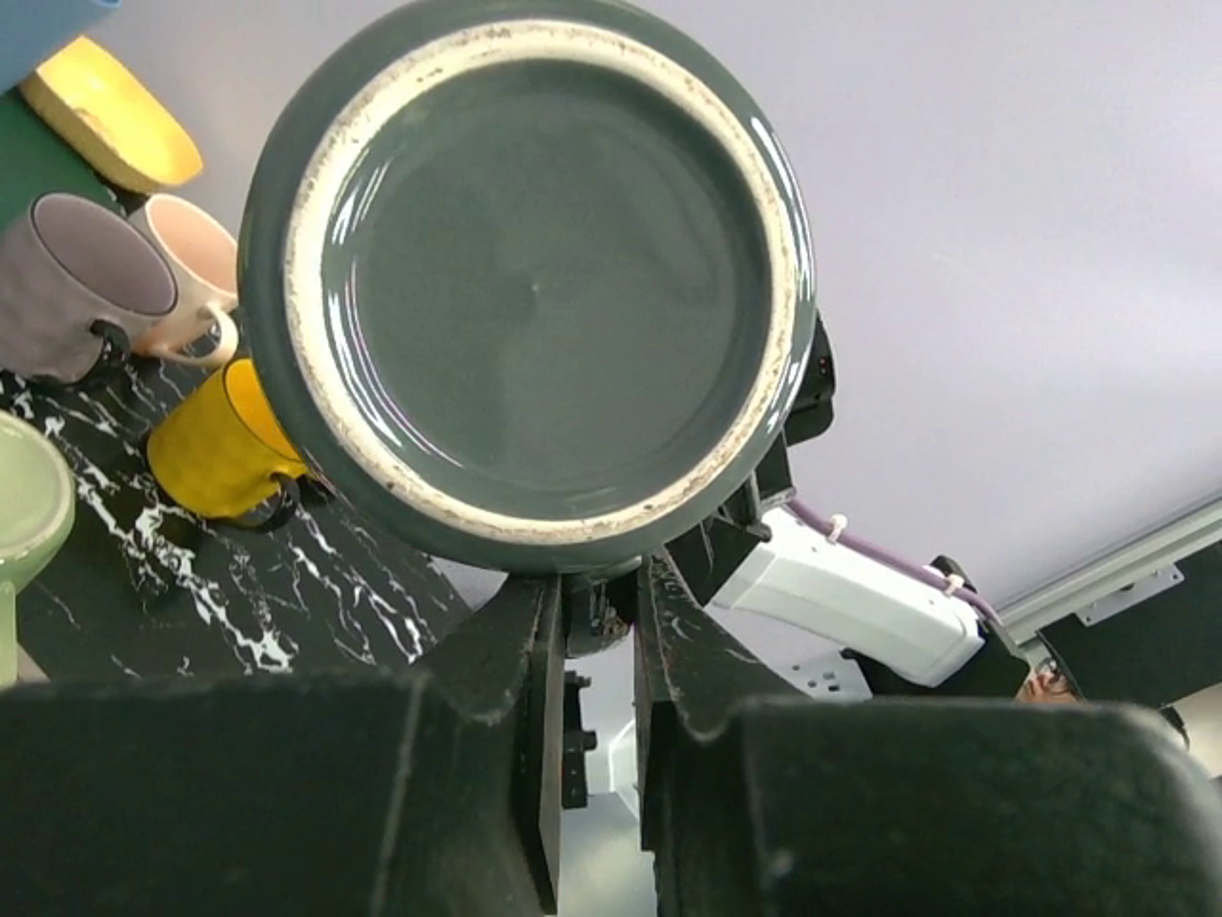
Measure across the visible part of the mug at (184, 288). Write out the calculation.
Physical size ≈ 12.3 cm
Opposite edges: (182, 199), (186, 363)
Size in the image = √((186 − 182)² + (363 − 199)²) = 164 px
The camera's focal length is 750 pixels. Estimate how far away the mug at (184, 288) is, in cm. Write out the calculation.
Depth = focal length × physical size ÷ size in the image = 750 × 12.3 ÷ 164 = 56.2 cm
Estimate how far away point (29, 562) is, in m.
0.294
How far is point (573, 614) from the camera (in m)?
0.120
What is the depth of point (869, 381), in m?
0.730
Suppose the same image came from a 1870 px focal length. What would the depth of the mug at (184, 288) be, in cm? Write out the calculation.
Depth = focal length × physical size ÷ size in the image = 1870 × 12.3 ÷ 164 = 140.2 cm
